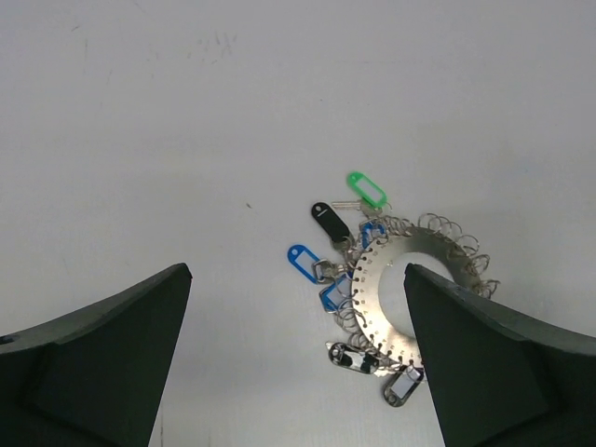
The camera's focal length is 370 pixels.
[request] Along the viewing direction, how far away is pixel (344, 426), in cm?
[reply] 33.1 centimetres
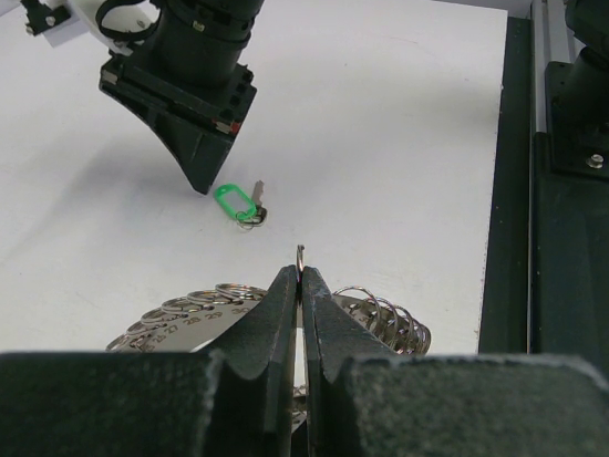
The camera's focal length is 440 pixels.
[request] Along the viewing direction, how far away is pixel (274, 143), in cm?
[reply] 42.9 centimetres
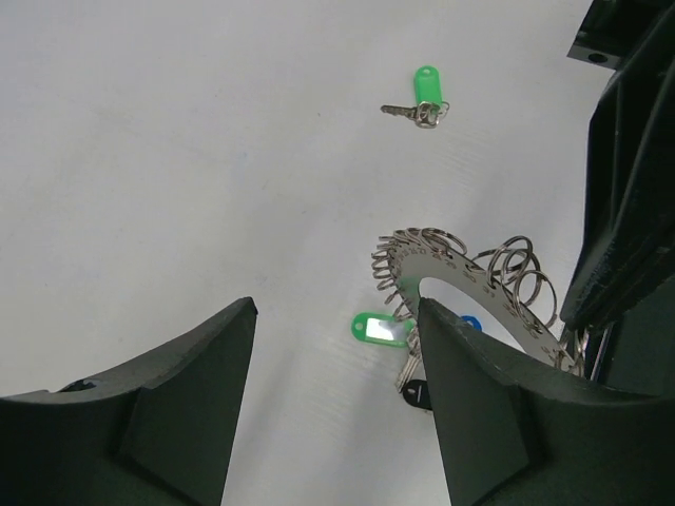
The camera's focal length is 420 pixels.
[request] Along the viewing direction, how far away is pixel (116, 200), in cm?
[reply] 35.3 centimetres
